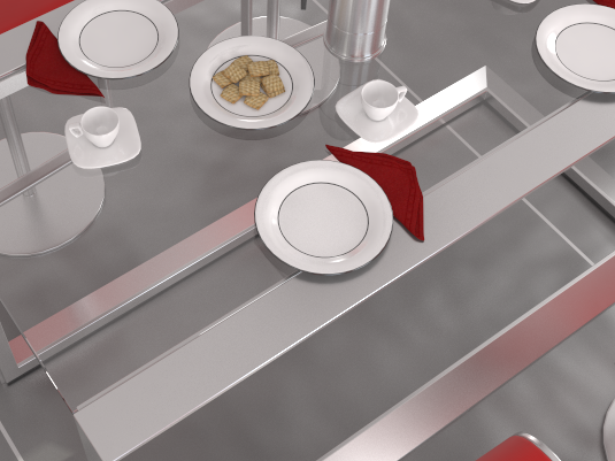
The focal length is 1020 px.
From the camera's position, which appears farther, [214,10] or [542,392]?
[542,392]

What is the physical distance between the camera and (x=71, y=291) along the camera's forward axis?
1509 mm

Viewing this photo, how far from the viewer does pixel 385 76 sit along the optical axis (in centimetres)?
178

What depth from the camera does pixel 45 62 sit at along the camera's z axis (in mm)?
1754

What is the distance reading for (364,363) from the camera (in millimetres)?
2582

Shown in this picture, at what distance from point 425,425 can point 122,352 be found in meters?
1.19

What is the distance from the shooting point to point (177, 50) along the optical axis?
179cm

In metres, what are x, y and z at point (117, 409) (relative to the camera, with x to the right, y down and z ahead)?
(-0.26, 0.25, 1.41)

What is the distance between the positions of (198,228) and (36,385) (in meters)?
1.11

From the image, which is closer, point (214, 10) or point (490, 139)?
point (490, 139)

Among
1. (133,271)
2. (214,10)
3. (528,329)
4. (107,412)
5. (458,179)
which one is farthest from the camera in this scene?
(528,329)

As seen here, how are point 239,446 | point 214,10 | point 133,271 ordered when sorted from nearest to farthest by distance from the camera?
point 133,271 → point 214,10 → point 239,446

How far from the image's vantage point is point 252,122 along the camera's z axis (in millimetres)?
1689

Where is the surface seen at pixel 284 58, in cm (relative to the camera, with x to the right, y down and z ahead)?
(-4, -30, 178)

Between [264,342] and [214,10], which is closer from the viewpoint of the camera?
[264,342]

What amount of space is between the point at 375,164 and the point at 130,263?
0.43 m

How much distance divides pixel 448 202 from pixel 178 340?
0.48m

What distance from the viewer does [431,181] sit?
5.44 feet

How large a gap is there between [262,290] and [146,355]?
0.20 meters

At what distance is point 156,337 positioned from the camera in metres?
1.47

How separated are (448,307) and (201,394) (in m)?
1.35

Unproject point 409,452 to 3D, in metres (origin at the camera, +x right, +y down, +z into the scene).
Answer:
(0.24, 0.52, 2.46)

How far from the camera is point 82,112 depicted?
5.57 ft
